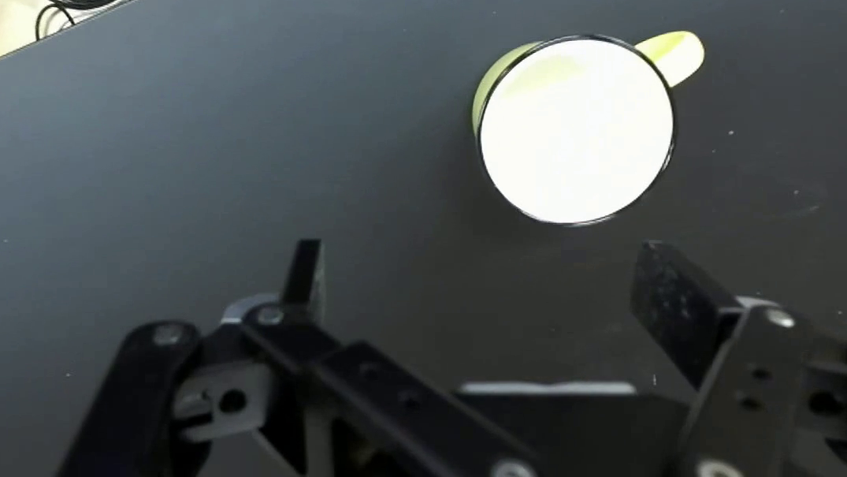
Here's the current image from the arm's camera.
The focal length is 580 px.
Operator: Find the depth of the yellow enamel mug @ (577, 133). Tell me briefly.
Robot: In camera coordinates, the yellow enamel mug @ (577, 133) has a depth of 28.7 centimetres.
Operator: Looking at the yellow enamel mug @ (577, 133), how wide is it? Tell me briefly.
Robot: The real-world width of the yellow enamel mug @ (577, 133) is close to 9.8 centimetres.
